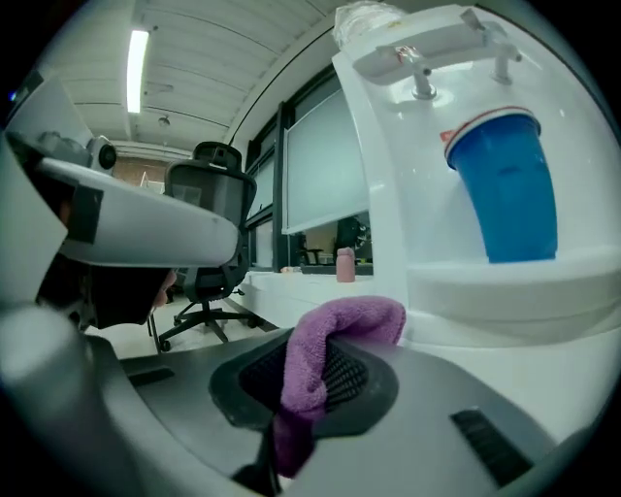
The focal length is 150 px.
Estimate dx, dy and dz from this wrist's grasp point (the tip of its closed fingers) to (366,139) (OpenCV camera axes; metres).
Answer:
(0.061, -0.164, 0.009)

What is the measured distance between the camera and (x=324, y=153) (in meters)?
1.022

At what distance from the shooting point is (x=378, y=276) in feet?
0.365

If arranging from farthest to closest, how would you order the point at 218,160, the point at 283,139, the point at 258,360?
1. the point at 283,139
2. the point at 218,160
3. the point at 258,360

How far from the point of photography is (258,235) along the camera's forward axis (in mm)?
1893

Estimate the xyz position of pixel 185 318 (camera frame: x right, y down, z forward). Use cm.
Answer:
(-79.2, 41.2, 72.6)

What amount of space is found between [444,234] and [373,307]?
0.087 metres

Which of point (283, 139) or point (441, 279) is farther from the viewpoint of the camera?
point (283, 139)

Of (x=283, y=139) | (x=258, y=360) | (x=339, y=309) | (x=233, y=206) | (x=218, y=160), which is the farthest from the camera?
(x=283, y=139)

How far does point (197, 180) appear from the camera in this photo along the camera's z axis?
23.09 inches

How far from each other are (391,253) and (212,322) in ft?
3.156

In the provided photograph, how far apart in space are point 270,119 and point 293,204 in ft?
5.202

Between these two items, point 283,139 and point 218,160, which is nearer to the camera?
point 218,160

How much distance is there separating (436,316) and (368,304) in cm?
4.9

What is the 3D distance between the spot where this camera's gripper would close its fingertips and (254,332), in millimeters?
989

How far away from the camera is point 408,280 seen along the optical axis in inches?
3.69

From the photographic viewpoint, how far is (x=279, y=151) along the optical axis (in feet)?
4.362

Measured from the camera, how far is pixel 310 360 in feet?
0.235

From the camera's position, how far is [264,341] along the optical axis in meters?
0.082

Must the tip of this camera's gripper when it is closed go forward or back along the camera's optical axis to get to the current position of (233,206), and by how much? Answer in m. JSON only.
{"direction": "forward", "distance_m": 0.669}

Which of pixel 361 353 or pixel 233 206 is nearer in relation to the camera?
pixel 361 353

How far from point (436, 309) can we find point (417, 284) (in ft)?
0.068

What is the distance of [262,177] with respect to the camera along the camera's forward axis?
170.4 cm

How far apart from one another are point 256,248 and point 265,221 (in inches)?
16.28

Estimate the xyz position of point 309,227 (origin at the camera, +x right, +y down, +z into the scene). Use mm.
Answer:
(-10, -206, 1130)

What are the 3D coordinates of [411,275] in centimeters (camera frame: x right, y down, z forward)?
(7.2, 1.5, 9.2)

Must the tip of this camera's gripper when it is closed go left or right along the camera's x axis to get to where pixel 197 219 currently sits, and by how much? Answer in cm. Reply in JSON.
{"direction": "left", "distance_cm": 3.7}
